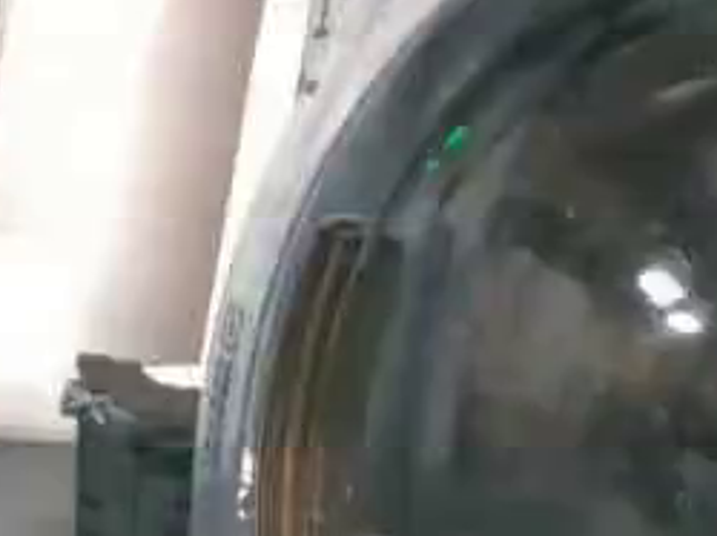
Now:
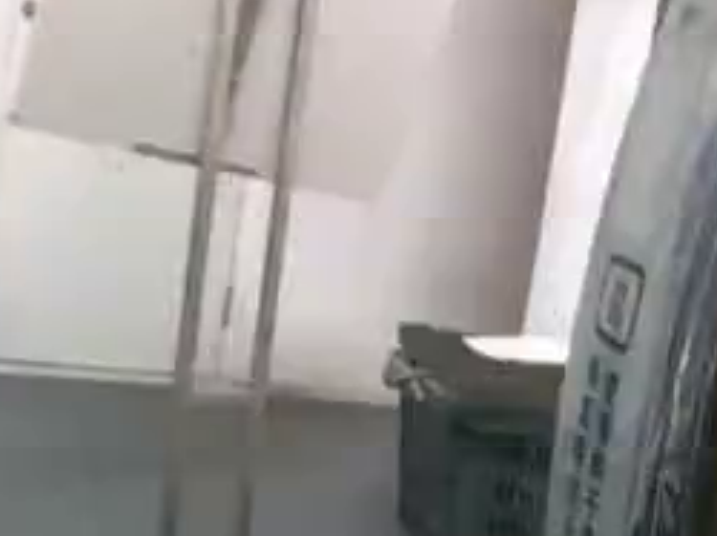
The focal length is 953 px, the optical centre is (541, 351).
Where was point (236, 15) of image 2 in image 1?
out of view
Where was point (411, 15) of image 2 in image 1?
[96, 73]
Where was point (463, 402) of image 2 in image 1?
[141, 423]
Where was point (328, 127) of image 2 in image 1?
[12, 170]
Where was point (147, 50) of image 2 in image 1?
out of view
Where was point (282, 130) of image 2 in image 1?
out of view
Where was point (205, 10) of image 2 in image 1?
out of view
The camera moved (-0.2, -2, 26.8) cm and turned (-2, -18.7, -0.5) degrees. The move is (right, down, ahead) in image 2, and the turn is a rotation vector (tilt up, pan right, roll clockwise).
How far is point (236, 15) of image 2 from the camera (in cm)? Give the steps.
Match in image 1: out of view, so can't triangulate
Estimated depth ≈ 124.3 cm
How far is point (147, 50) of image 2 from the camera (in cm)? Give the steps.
Match in image 1: out of view, so can't triangulate
Estimated depth ≈ 120.8 cm
